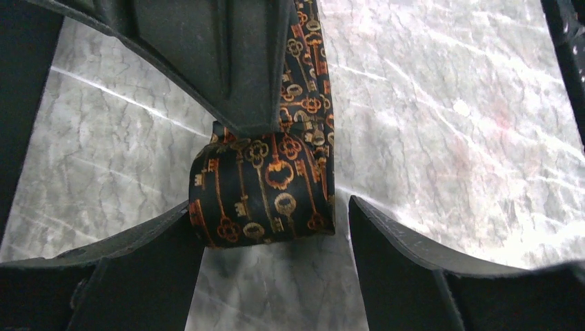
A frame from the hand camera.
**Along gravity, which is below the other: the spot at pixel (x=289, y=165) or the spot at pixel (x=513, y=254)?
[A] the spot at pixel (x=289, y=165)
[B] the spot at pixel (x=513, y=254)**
[B] the spot at pixel (x=513, y=254)

